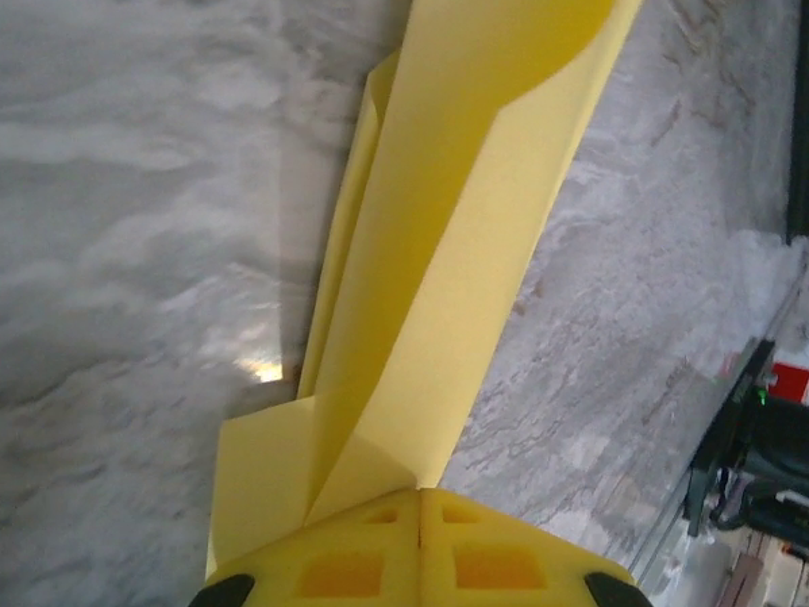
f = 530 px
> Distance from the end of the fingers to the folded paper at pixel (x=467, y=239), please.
I'd put it at 5.2 cm.
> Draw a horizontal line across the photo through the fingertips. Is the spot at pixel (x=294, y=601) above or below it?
In the photo, the spot at pixel (x=294, y=601) is below the fingertips.
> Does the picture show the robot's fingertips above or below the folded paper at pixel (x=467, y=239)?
In the picture, the robot's fingertips are below the folded paper at pixel (x=467, y=239).
